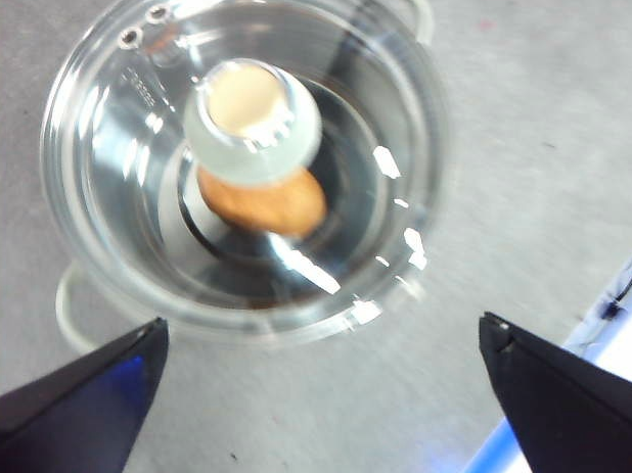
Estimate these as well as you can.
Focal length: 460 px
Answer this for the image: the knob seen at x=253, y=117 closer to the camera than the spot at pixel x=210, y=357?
Yep.
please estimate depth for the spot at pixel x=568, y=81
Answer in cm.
~44.7 centimetres.
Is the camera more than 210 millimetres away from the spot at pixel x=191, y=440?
Yep.
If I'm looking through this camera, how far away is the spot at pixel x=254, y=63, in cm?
~23.0 centimetres.
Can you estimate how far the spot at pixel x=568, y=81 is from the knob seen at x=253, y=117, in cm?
~36.4 centimetres.
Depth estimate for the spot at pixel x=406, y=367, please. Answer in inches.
~15.7 inches.
